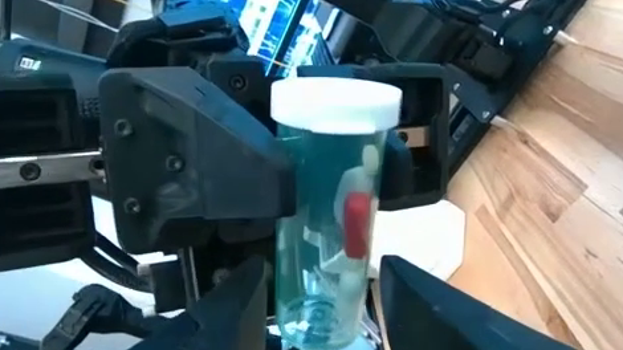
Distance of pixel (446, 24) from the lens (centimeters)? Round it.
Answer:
From the lens, pixel (446, 24) is about 49 cm away.
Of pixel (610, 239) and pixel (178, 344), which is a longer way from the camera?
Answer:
Between pixel (610, 239) and pixel (178, 344), the more distant from the lens is pixel (610, 239).
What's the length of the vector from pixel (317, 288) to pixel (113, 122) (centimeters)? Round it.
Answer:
The real-world distance between pixel (317, 288) and pixel (113, 122) is approximately 8 cm.
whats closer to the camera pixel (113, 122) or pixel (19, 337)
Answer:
In this photo, of pixel (113, 122) and pixel (19, 337), the one closer to the camera is pixel (113, 122).
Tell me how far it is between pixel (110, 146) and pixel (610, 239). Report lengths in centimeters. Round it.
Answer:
The straight-line distance between pixel (110, 146) and pixel (610, 239) is 37 cm.
